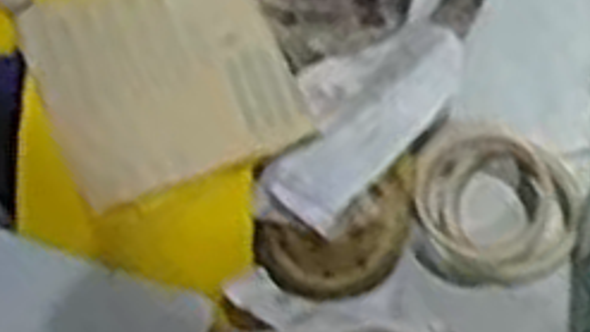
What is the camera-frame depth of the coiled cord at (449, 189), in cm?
110.1
